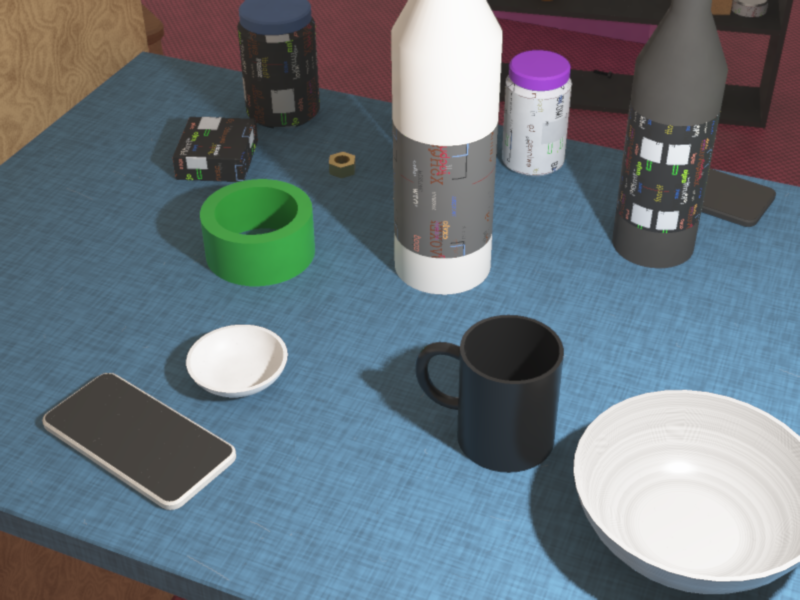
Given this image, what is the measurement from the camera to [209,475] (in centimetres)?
86.9

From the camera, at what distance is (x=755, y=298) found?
1.03 metres

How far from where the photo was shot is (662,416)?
866 millimetres

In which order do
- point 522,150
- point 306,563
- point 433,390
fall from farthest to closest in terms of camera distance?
point 522,150, point 433,390, point 306,563

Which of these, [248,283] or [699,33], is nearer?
[699,33]

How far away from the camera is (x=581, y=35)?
333.0 cm

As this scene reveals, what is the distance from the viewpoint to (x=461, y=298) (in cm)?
103.8

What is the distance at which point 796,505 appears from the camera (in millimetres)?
813

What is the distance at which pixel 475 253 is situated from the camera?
102.6 centimetres

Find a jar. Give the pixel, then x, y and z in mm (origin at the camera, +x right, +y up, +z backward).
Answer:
(279, 62), at (-124, 245, -1206)

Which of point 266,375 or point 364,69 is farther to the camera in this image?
point 364,69

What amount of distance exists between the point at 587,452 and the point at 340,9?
2.83 m

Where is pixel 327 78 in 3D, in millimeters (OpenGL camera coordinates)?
(-195, 597, -3150)

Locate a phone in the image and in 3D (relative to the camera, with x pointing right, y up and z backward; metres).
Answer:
(140,440), at (-0.199, -0.108, -0.896)

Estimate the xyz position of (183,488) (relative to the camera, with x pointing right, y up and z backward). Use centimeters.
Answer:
(-15.9, -13.8, -85.8)

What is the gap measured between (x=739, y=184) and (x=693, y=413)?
0.37 meters

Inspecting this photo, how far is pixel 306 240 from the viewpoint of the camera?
1057 millimetres

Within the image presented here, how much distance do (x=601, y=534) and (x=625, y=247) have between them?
372mm

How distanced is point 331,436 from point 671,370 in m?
0.29
